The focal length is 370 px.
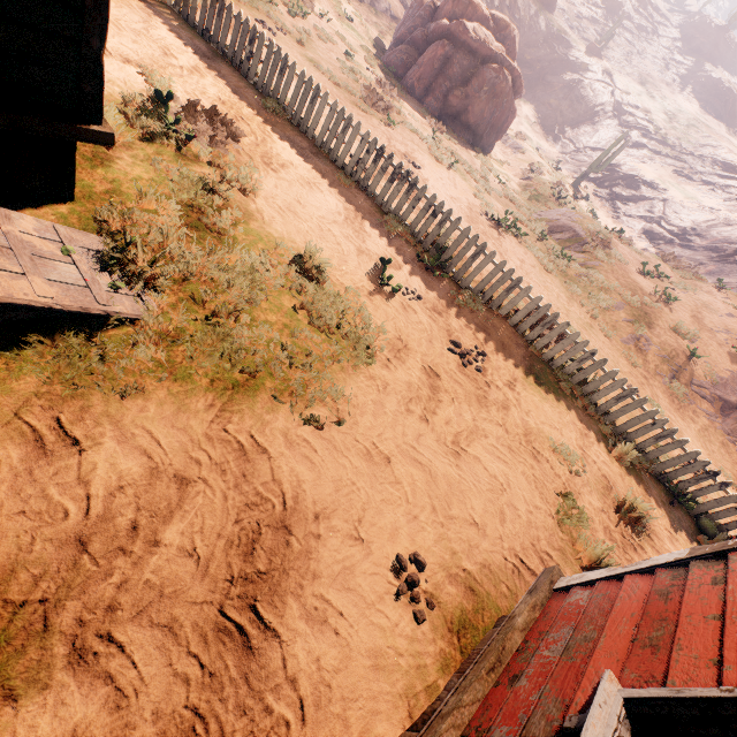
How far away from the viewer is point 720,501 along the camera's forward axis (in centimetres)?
685

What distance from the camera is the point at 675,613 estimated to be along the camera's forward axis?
6.63 ft

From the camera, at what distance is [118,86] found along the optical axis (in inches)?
222

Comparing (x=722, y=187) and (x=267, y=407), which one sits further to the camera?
(x=722, y=187)

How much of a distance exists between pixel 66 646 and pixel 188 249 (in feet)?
12.1

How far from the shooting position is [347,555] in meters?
3.25

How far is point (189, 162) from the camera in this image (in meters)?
5.41

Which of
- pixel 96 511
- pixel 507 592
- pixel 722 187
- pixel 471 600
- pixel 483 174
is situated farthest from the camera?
pixel 722 187

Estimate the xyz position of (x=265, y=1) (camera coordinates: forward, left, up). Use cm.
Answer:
(1407, 394, 1400)

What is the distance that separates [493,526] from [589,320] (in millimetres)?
9840

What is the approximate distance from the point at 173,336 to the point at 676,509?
8.96 m

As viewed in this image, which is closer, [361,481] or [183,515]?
[183,515]

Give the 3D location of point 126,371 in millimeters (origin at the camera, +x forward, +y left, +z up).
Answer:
(3158, 2078, -25)

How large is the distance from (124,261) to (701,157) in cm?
5769

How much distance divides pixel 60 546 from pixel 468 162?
19.8m

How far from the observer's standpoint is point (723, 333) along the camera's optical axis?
1349 centimetres

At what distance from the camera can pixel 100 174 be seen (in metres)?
4.32

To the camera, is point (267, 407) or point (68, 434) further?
point (267, 407)

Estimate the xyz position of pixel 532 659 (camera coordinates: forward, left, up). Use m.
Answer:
(2.30, -1.02, -1.82)

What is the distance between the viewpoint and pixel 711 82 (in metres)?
56.0

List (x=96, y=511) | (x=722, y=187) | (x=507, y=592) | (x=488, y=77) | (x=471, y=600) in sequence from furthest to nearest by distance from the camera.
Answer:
(x=722, y=187) → (x=488, y=77) → (x=507, y=592) → (x=471, y=600) → (x=96, y=511)

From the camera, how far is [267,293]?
470 centimetres

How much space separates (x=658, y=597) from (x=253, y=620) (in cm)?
262
